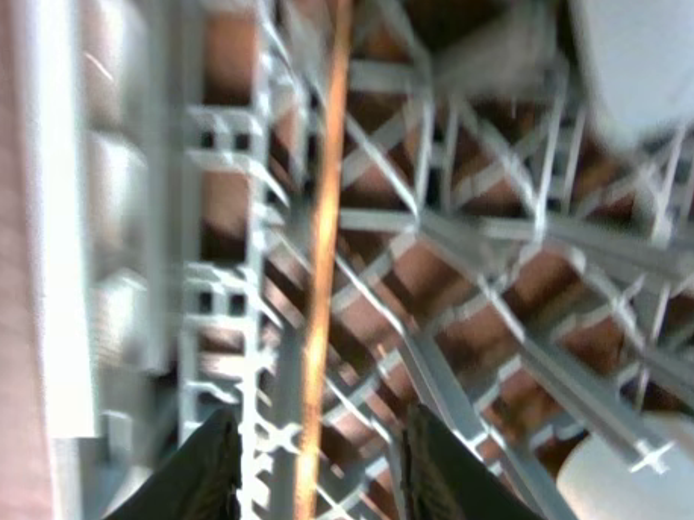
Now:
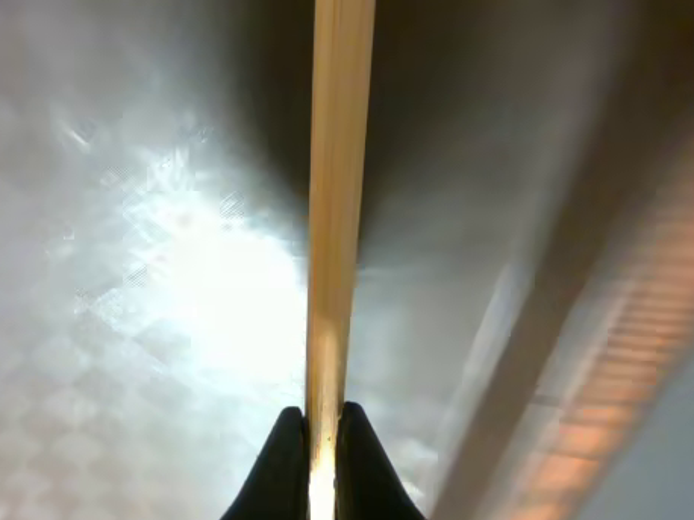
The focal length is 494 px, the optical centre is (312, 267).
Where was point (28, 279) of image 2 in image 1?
out of view
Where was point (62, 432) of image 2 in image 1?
out of view
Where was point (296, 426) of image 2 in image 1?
on the gripper
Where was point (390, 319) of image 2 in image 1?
out of view
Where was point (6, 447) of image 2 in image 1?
out of view
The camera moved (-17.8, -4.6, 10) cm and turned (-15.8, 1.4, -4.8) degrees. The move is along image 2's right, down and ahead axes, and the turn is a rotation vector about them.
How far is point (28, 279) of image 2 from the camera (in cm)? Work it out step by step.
Match in image 1: out of view, so can't triangulate
Estimated depth ≈ 12.3 cm
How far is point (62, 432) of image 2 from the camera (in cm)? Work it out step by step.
Match in image 1: out of view, so can't triangulate
Estimated depth ≈ 14.9 cm
